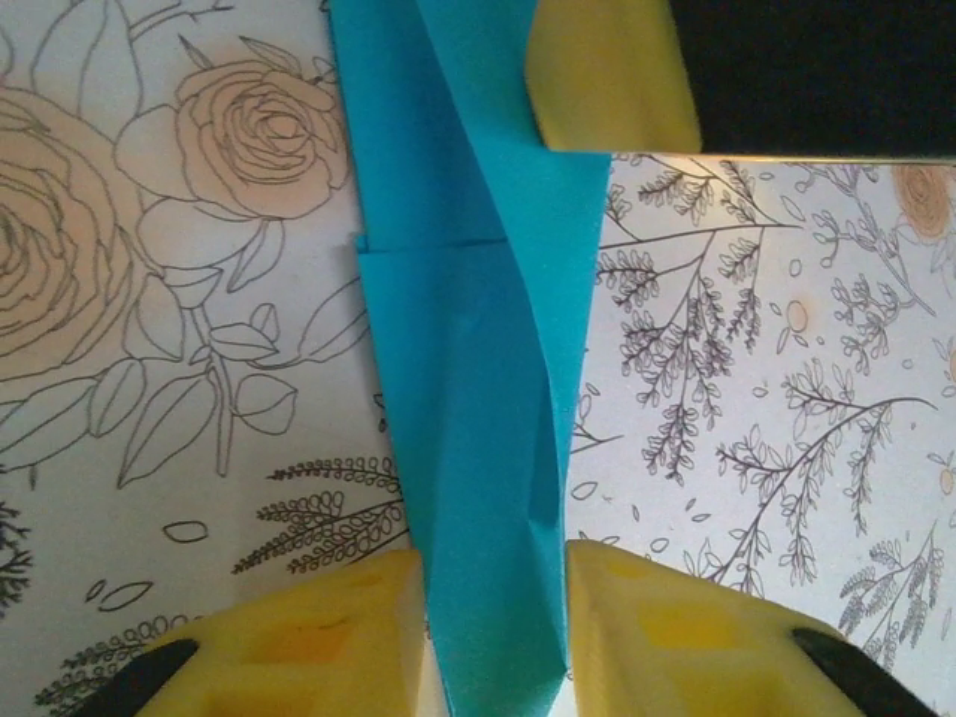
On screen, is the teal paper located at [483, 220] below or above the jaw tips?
Above.
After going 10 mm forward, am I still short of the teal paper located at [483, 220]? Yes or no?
Yes.
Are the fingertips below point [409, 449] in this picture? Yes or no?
Yes.
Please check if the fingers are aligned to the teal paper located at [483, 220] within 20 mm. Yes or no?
No.
